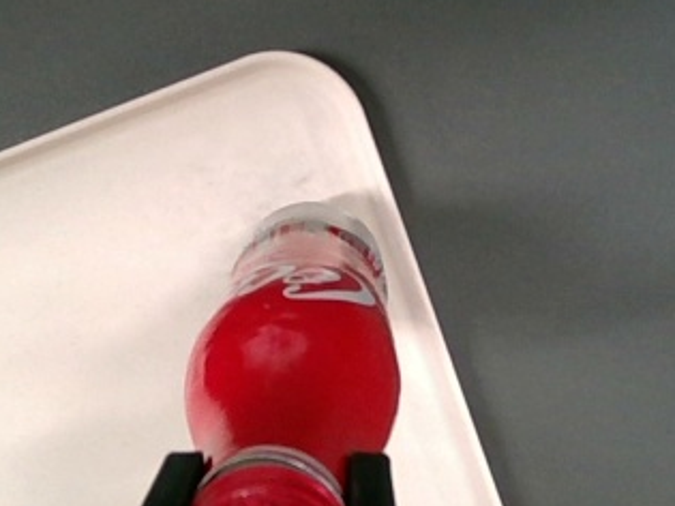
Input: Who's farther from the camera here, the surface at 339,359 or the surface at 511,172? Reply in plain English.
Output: It's the surface at 511,172.
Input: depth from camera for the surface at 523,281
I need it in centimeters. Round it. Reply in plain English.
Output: Maybe 32 centimeters.
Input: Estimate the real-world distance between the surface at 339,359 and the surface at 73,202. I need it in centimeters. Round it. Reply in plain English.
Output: The distance is about 19 centimeters.
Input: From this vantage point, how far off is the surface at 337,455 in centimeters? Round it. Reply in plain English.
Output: Roughly 15 centimeters.
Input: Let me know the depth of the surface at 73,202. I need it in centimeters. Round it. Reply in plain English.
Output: The surface at 73,202 sits about 32 centimeters away.
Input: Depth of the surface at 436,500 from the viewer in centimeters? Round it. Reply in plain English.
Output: The camera is 33 centimeters from the surface at 436,500.
